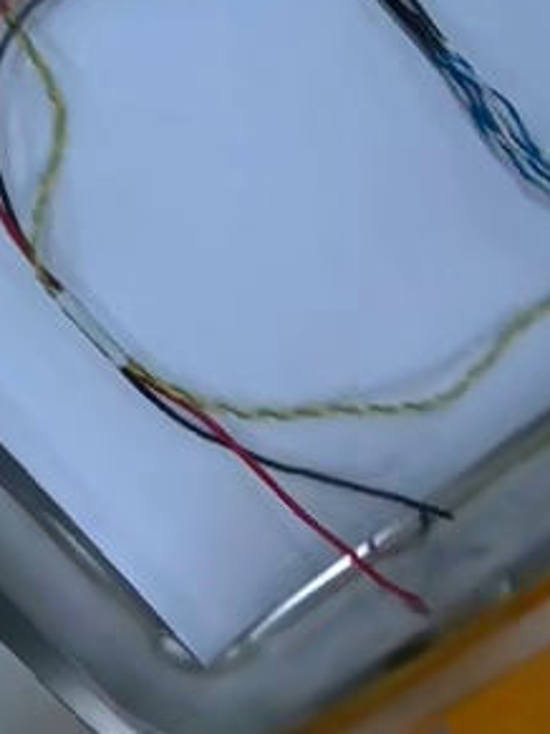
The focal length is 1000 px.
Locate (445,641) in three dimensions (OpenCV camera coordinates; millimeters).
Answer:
(39, 64, 244)

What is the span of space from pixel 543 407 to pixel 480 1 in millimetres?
96

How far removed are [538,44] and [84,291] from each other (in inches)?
4.70

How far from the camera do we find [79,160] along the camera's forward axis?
235 millimetres

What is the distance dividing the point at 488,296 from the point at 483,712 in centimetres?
10.6

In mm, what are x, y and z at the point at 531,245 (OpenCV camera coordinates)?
(59, -28, 239)

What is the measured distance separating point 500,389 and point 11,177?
0.425ft

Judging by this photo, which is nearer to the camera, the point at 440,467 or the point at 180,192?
the point at 180,192

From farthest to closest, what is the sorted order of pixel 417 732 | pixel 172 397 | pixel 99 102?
pixel 417 732
pixel 172 397
pixel 99 102

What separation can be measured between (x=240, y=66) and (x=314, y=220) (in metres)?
0.040

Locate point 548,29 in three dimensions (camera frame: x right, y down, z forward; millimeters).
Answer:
(60, -75, 224)

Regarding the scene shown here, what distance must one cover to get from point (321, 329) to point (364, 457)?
0.115 feet

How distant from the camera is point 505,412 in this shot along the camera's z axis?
0.252 metres

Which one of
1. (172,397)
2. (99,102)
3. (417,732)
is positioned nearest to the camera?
(99,102)

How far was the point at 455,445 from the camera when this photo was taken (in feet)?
0.837

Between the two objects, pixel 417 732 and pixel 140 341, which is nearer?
pixel 140 341

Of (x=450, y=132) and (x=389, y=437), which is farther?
(x=389, y=437)

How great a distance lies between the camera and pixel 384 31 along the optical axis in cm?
22.5

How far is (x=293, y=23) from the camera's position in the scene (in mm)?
224

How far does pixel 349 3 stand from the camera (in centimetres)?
22.3

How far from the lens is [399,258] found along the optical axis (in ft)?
0.790

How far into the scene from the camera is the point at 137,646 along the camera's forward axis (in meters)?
0.263

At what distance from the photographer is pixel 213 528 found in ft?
0.866
